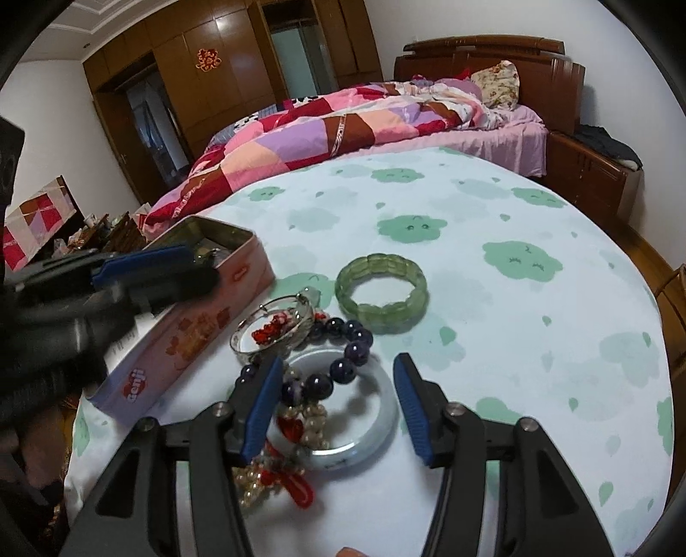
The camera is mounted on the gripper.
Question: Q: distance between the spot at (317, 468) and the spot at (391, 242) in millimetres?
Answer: 185 millimeters

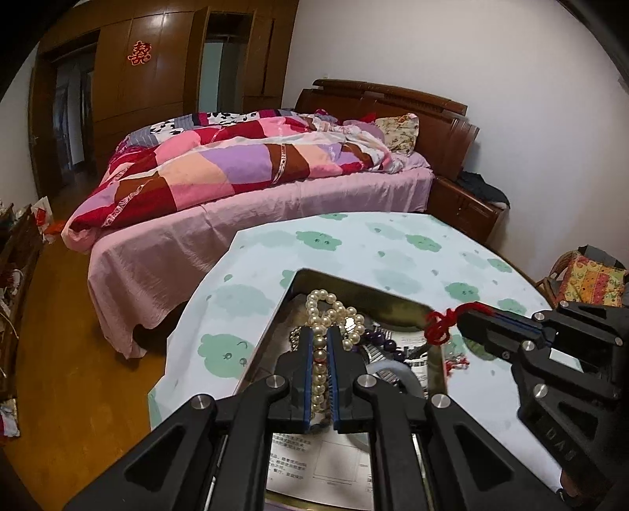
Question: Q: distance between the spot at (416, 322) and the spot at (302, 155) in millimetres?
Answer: 899 millimeters

